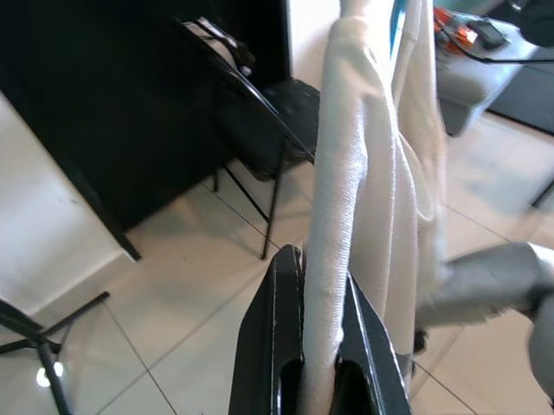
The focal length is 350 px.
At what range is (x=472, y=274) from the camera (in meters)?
0.392

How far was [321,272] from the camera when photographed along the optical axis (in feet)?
0.225

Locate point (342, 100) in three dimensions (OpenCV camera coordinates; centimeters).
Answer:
(1.4, -2.3, 7.6)

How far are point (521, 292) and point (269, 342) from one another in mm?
394

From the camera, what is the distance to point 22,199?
88.2 centimetres

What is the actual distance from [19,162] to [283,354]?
1.009 m

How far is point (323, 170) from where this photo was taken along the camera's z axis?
0.242 feet

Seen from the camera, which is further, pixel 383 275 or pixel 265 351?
pixel 383 275

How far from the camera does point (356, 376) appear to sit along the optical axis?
0.209 ft

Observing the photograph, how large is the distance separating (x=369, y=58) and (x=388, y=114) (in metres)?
0.015

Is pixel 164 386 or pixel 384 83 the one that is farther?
pixel 164 386

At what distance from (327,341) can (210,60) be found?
0.892m

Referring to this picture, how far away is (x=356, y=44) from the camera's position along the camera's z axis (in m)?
0.081

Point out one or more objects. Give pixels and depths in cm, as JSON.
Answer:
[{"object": "white cloth", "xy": [345, 173], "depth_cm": 7.2}]

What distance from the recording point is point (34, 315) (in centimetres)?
107.0

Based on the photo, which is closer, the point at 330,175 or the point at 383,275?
the point at 330,175

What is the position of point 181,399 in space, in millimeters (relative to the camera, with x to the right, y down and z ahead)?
(-265, 538, 962)

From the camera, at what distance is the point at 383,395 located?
60mm
